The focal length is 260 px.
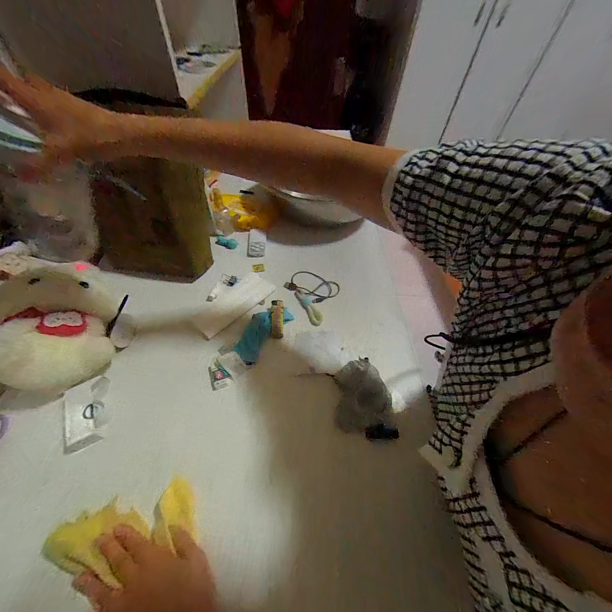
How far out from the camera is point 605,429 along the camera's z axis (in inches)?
5.79

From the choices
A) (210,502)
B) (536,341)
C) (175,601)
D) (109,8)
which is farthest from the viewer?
(109,8)

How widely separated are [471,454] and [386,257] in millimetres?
434

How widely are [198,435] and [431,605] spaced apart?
33.4 centimetres

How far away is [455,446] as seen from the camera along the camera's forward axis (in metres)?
0.23

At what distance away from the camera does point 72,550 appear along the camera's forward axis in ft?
0.98

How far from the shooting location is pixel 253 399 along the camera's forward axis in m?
0.43

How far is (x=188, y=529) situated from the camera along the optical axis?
314 mm

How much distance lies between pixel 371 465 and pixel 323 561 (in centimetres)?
12.4

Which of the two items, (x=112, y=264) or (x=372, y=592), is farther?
(x=112, y=264)

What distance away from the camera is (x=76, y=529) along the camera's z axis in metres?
0.31

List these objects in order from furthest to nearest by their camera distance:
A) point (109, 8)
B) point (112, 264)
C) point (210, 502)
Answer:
point (112, 264)
point (109, 8)
point (210, 502)

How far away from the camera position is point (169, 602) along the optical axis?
0.27 metres

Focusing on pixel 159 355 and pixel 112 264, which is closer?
pixel 159 355

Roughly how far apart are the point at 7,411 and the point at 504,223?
68.0 centimetres

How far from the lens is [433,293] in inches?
20.06

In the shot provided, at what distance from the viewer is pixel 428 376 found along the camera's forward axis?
43.9cm

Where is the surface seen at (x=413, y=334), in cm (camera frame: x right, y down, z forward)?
(20.3, 5.3, 48.8)

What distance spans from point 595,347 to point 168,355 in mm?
525

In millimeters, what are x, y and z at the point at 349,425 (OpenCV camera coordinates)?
(68, 186, 404)

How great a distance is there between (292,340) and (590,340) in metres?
0.40

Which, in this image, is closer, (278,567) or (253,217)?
(278,567)

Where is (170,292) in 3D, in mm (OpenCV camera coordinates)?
(-290, -30, 553)
